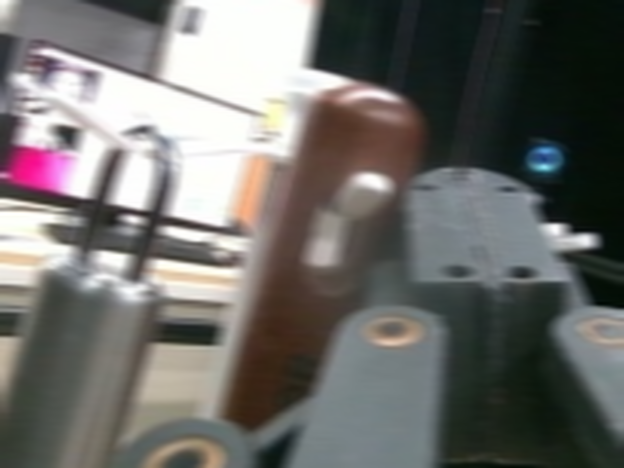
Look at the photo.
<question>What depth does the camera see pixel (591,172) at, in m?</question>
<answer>1.34 m</answer>
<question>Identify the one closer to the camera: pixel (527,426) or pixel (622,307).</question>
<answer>pixel (527,426)</answer>
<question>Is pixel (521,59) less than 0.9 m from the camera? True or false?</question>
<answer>false</answer>
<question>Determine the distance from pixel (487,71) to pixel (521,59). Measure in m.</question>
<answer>0.09 m</answer>
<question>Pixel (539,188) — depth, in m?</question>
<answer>1.43 m</answer>
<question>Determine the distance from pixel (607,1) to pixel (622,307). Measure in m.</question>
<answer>0.66 m</answer>
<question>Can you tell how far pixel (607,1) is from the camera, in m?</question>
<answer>1.35 m</answer>
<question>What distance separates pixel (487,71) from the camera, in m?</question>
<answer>1.37 m</answer>
